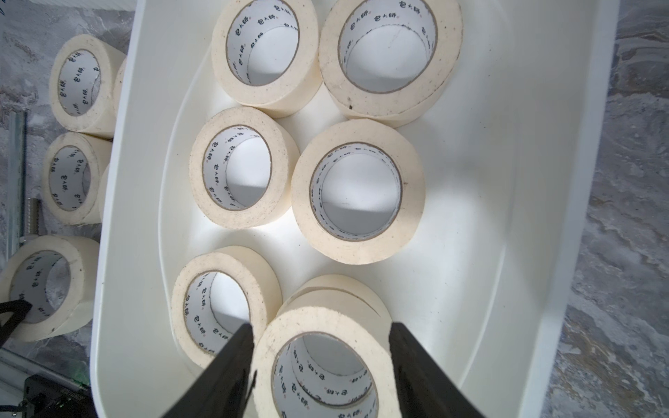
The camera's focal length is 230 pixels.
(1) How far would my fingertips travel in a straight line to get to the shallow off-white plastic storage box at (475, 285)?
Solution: About 17.2 cm
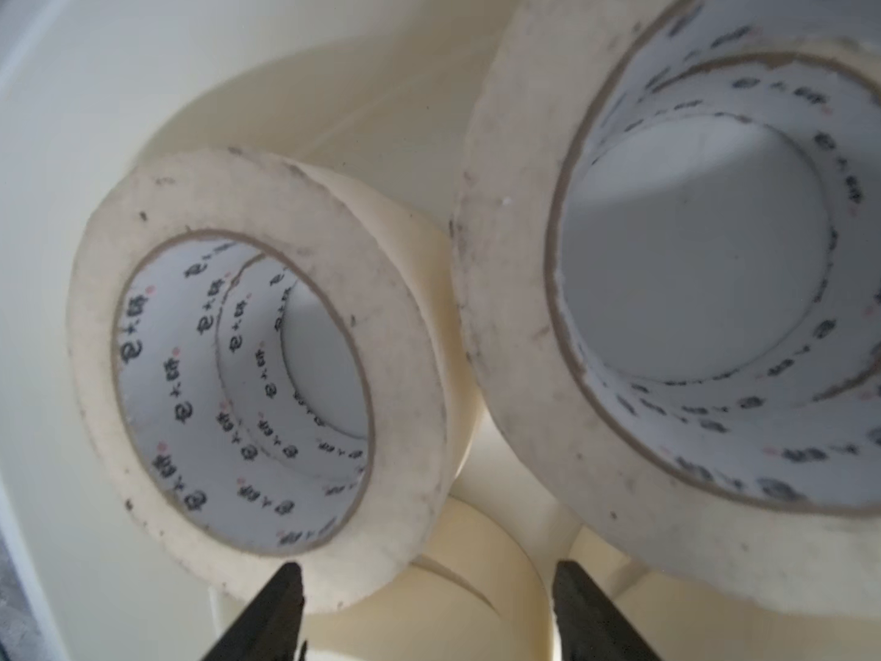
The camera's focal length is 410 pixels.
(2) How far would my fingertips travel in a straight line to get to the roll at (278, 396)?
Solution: About 10.5 cm
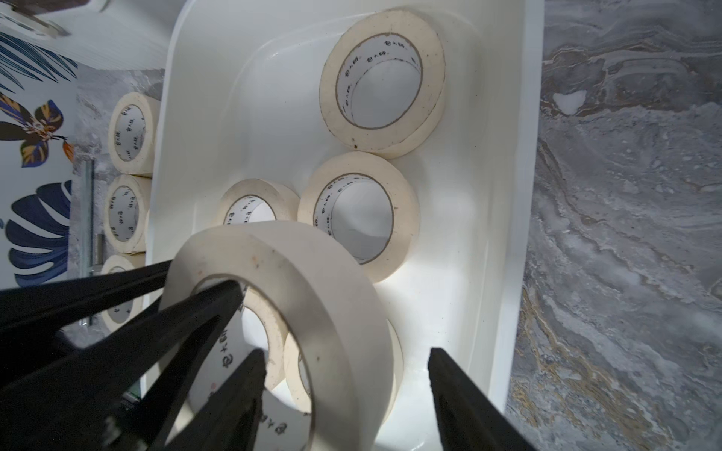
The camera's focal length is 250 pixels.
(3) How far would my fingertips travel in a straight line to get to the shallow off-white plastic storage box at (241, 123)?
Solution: About 32.5 cm
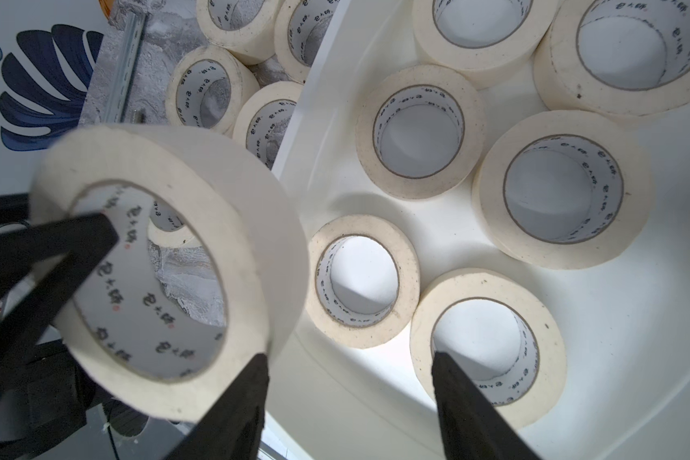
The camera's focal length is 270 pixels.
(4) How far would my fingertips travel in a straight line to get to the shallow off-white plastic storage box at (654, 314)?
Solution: About 27.6 cm
